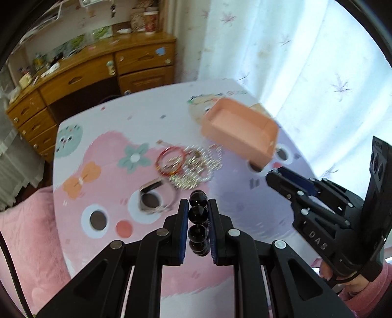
Q: Could you estimate how far point (90, 194) is from the camera? Tell me briefly.
A: Roughly 25.3 cm from the viewpoint.
Q: Could you estimate how far point (115, 69) is from the camera? Tell me briefly.
A: Roughly 61.0 cm from the viewpoint.
Q: Could you estimate how far point (127, 91) is from the camera? Tell me briefly.
A: Roughly 76.7 cm from the viewpoint.
Q: Could you estimate how far point (239, 112) is from the camera? Tell me briefly.
A: Roughly 39.1 cm from the viewpoint.
Q: Could you estimate how far point (70, 151) is from the camera? Tell me briefly.
A: Roughly 28.9 cm from the viewpoint.
Q: Could you estimate how far point (266, 134) is from the camera? Tell me briefly.
A: Roughly 38.4 cm from the viewpoint.
